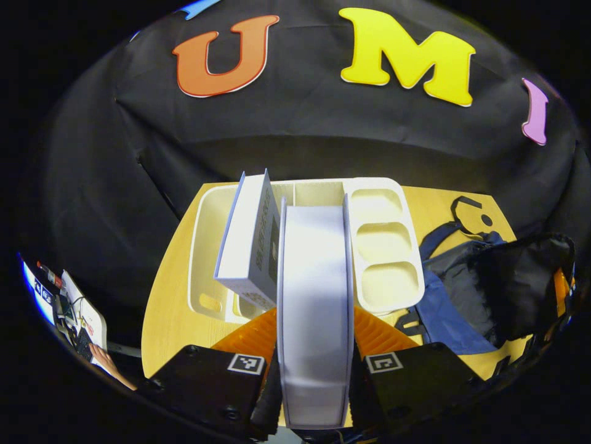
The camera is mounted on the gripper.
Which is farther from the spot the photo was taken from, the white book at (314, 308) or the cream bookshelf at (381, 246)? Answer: The cream bookshelf.
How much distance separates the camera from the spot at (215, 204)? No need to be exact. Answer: Roughly 325mm.
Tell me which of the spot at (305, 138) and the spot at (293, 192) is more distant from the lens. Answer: The spot at (305, 138).
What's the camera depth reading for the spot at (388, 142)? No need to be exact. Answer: Roughly 420mm.
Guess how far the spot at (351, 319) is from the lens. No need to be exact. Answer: Roughly 92mm.
